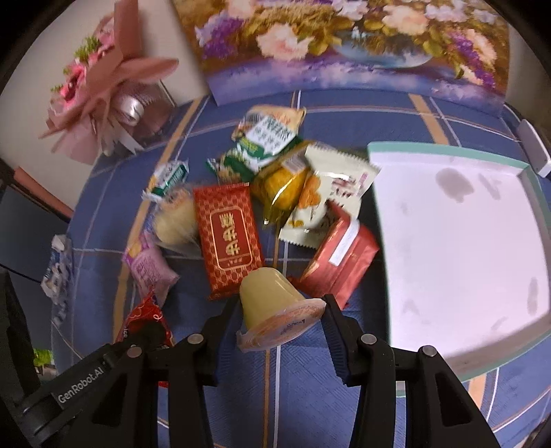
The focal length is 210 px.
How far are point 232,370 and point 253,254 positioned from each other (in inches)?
4.44

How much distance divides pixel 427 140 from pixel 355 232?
0.637ft

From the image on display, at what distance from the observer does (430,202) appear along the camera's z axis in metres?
0.17

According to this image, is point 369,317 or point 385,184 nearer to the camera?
point 369,317

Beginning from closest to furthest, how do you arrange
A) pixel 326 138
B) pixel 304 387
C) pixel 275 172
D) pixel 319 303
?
pixel 319 303
pixel 304 387
pixel 275 172
pixel 326 138

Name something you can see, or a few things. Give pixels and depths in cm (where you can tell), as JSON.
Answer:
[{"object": "floral painting", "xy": [344, 42]}, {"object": "pale yellow jelly cup", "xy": [272, 296], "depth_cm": 9.8}, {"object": "pink wrapped bouquet", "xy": [99, 86]}]

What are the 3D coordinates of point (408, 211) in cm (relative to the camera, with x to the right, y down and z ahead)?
(12.7, -3.0, 17.9)

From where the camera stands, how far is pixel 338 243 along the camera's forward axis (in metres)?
0.15

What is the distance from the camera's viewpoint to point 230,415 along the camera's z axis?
0.495ft

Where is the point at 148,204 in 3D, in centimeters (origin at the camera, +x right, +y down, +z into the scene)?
(-20.0, -5.7, 27.8)

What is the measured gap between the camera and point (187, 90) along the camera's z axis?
0.36 metres

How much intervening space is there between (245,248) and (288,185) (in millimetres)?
69

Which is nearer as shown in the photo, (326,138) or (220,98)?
(326,138)

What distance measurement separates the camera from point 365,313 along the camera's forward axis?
162mm

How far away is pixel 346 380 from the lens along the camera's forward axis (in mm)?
65

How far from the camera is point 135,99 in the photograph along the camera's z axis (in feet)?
0.73

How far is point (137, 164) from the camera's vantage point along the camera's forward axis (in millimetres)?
340

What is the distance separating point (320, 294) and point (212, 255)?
10.1 centimetres
